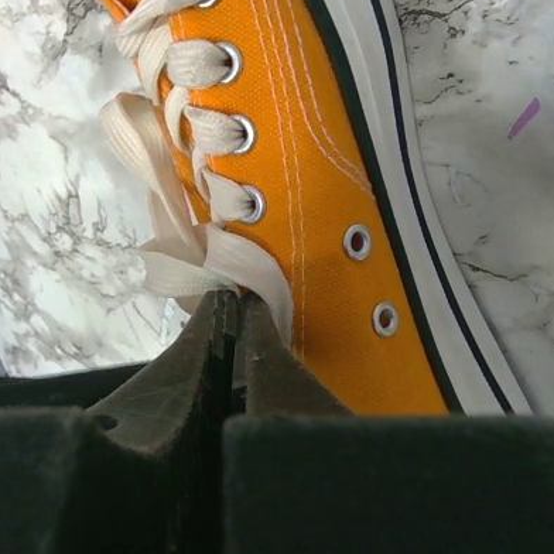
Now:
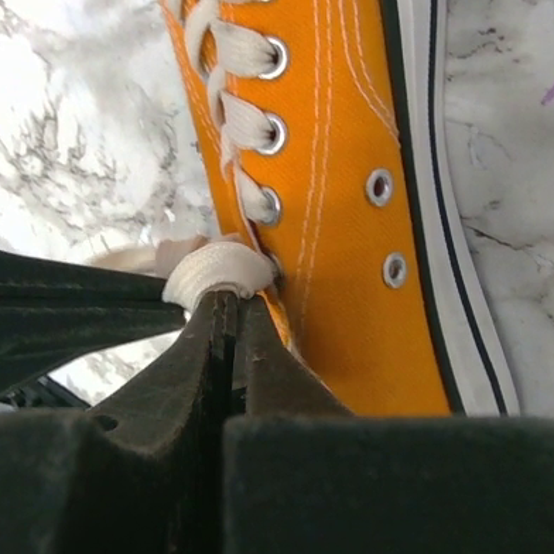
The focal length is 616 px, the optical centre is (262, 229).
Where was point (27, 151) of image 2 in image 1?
[57, 229]
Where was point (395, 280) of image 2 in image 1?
[386, 329]
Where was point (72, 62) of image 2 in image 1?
[85, 143]
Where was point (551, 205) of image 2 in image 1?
[536, 235]
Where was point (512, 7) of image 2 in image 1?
[465, 51]
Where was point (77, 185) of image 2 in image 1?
[104, 257]
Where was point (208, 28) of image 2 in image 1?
[182, 113]
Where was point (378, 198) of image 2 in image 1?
[357, 253]
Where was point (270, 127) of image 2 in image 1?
[249, 198]
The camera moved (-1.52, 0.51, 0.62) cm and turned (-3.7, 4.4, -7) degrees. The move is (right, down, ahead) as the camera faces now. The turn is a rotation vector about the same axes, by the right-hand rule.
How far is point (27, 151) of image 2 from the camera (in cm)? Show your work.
In image 1: (57, 229)
Lens distortion: small
Without the rotation = (57, 229) rotated by (3.7, -4.4, 7) degrees = (6, 160)
Parallax in x = 6 - 27 = -21 px
Pixels from centre = 6 - 262 = -256 px
Depth = (focal length * move right - pixels from centre * move ahead) / parallax = (616 * (-1.52) - (-256) * 0.62) / (-21) = (-936.32 - (-158.72)) / (-21) = -777.6 / (-21) = 37.0 cm
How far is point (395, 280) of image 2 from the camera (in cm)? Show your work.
In image 1: (386, 329)
Lens distortion: small
Without the rotation = (386, 329) rotated by (3.7, -4.4, 7) degrees = (326, 299)
Parallax in x = 326 - 395 = -69 px
Pixels from centre = 326 - 262 = 64 px
Depth = (focal length * move right - pixels from centre * move ahead) / parallax = (616 * (-1.52) - 64 * 0.62) / (-69) = (-936.32 - 39.68) / (-69) = -976 / (-69) = 14.1 cm
